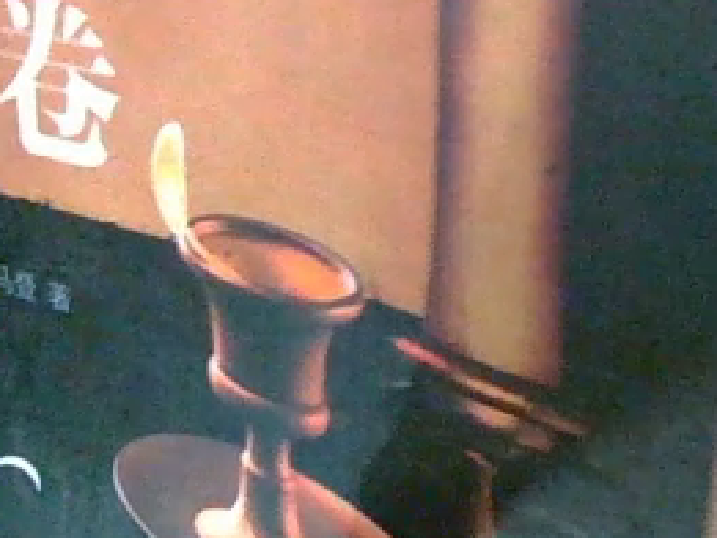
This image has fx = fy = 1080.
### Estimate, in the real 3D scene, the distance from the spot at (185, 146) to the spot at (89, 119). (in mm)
11 mm.

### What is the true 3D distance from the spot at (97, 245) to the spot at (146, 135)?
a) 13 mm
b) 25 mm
a

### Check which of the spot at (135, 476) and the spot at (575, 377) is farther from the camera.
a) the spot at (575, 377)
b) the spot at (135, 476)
b

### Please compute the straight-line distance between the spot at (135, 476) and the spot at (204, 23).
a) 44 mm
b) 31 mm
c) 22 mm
a

